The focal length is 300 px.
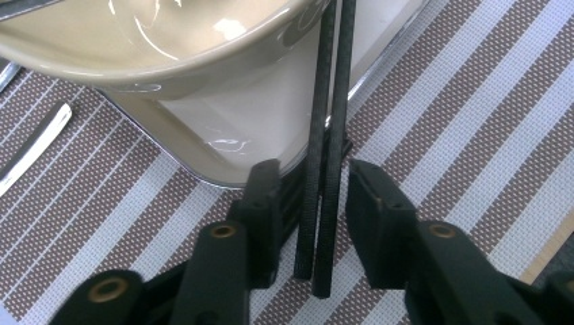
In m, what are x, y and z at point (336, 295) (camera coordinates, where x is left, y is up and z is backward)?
(-0.021, -0.056, -0.124)

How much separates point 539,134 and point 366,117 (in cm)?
7.4

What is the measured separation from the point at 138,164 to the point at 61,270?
5.8 cm

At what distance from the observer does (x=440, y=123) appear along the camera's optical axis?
12.9 centimetres

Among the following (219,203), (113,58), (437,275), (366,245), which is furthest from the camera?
(219,203)

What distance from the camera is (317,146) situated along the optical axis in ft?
0.304

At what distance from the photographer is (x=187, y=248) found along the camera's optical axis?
129 mm

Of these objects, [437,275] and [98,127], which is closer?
[437,275]

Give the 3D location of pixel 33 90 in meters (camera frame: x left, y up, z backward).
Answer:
(0.121, 0.035, -0.140)

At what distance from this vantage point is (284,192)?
0.099 meters

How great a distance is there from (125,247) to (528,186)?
177mm

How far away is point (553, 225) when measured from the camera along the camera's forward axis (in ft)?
0.401

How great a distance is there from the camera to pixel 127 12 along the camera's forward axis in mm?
122

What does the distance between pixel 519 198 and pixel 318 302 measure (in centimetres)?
9.6

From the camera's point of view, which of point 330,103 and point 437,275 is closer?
point 437,275

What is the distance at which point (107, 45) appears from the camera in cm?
11.0

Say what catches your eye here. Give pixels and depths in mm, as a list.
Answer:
- white plate (224, 129): 133 mm
- black chopsticks (325, 168): 93 mm
- cream bowl (168, 46): 122 mm

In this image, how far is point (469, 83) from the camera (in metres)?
0.130
